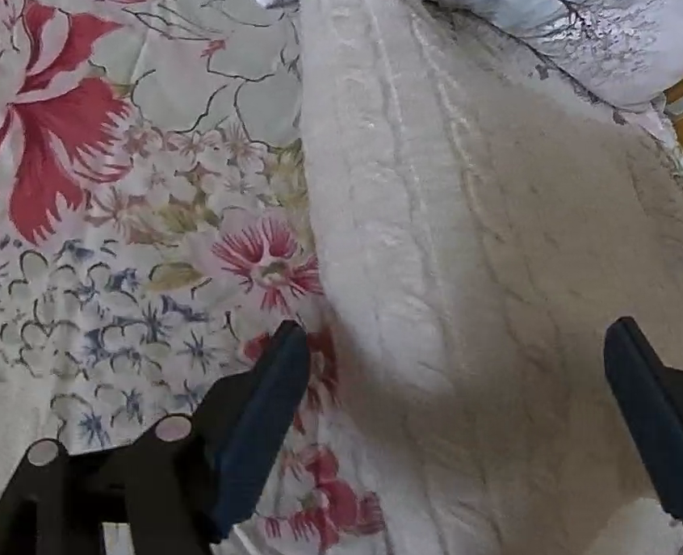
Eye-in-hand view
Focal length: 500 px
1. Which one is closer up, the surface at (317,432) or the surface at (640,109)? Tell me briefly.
That's the surface at (317,432).
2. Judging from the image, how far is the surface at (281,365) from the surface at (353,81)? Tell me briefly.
The distance is about 9.2 cm.
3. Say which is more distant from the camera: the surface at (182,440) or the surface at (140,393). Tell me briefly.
The surface at (140,393) is further.
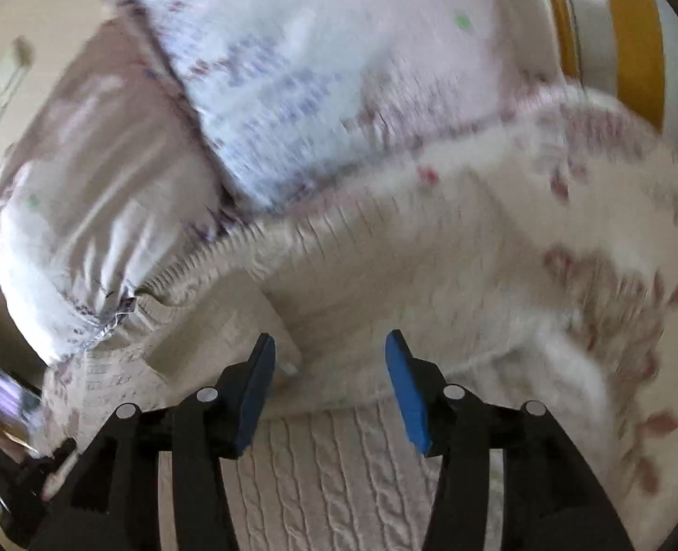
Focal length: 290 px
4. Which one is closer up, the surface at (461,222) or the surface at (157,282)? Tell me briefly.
That's the surface at (461,222).
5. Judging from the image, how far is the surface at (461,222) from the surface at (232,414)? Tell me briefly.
The distance is about 19.1 cm.
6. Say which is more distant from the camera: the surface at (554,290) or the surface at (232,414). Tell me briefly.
The surface at (554,290) is further.
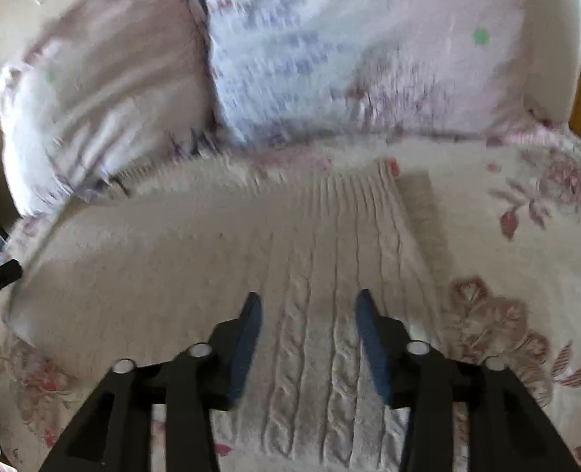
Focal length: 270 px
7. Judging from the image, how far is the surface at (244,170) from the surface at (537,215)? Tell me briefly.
The distance is about 29.9 cm.
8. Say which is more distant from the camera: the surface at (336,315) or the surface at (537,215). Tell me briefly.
The surface at (537,215) is further.
